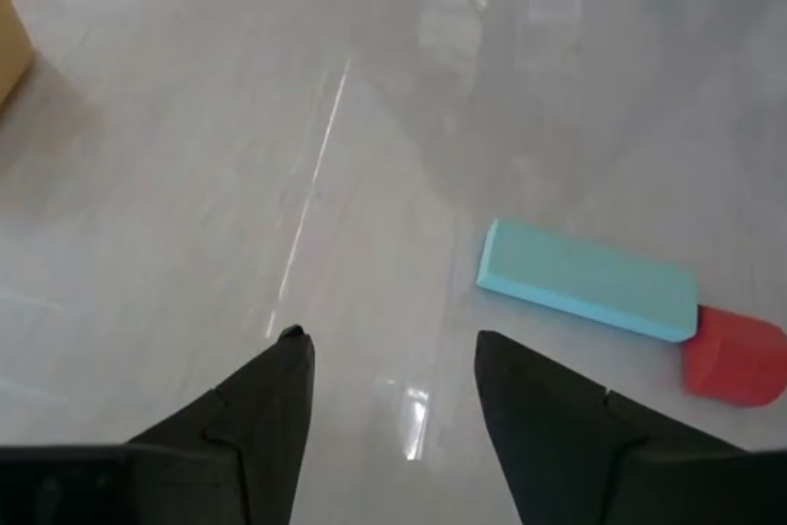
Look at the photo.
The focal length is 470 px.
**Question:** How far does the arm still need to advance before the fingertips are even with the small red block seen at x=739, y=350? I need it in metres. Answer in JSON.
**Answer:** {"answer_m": 0.068}

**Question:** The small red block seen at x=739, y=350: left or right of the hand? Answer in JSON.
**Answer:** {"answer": "right"}

